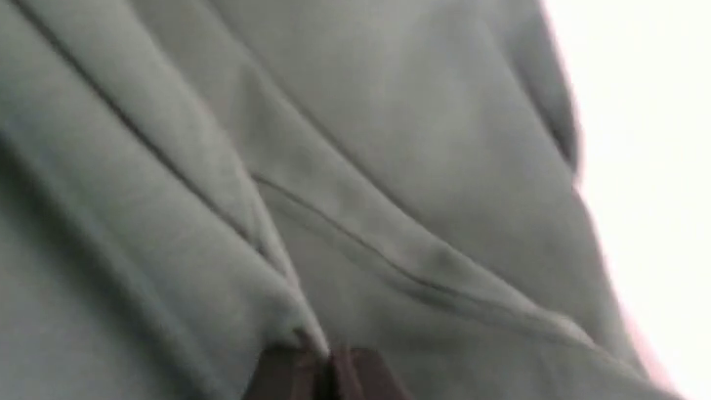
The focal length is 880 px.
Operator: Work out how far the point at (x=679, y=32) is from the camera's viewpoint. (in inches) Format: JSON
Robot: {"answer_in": 9.2}
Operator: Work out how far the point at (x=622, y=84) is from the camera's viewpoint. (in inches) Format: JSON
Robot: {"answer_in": 8.9}
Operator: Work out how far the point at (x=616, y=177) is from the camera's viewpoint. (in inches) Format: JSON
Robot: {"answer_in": 8.7}
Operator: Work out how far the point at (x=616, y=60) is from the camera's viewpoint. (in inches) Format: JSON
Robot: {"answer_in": 8.9}
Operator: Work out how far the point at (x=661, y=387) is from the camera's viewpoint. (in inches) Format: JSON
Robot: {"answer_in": 8.5}
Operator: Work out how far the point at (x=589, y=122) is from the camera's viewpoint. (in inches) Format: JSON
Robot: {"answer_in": 8.7}
